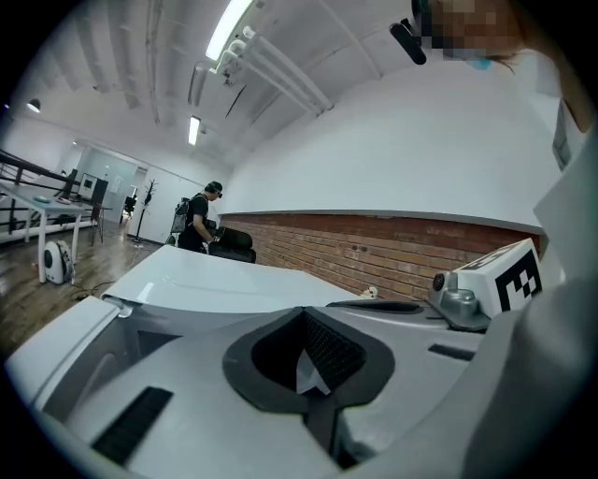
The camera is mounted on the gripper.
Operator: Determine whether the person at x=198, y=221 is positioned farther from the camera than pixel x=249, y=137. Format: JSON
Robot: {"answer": false}
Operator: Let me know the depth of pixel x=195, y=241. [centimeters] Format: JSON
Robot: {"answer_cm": 143.7}
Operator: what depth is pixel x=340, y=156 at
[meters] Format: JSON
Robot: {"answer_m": 1.062}
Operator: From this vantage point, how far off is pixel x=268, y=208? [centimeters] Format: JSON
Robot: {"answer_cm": 168.0}
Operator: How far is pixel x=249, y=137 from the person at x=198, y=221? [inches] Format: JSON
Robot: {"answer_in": 92.2}
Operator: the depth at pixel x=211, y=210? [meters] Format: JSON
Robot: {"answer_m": 3.746}
